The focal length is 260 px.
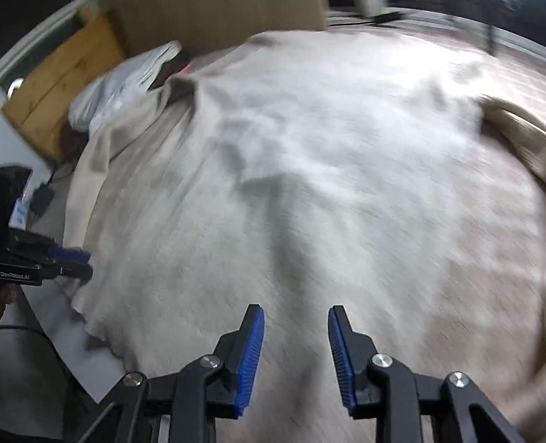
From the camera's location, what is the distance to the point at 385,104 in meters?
0.208

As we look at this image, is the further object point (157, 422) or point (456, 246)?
point (456, 246)

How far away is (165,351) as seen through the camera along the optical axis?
0.517 feet

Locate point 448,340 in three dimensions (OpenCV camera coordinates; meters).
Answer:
(0.092, 0.062, 0.106)

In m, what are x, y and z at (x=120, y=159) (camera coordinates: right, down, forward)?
(-0.221, -0.094, 0.328)

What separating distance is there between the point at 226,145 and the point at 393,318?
203 millimetres

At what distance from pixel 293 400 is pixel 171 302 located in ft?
0.360

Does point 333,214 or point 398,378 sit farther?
point 333,214

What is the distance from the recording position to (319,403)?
0.370ft

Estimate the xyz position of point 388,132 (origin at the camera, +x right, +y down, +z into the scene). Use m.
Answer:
(0.091, -0.074, 0.189)

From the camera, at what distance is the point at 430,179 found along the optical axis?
0.514 ft

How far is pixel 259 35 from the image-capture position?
393 mm

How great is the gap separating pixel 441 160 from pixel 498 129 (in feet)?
0.292

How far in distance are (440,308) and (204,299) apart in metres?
0.147

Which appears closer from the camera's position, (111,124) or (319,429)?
(319,429)

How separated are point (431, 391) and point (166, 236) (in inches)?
8.22

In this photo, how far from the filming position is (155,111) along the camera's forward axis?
36.0 cm

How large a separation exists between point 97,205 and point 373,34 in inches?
18.12

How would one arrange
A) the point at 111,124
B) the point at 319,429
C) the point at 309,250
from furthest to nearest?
the point at 111,124 > the point at 309,250 > the point at 319,429

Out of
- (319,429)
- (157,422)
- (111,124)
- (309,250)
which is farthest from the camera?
(111,124)

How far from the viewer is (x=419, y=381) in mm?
64

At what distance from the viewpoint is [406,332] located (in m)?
0.116

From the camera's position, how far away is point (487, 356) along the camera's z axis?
92mm
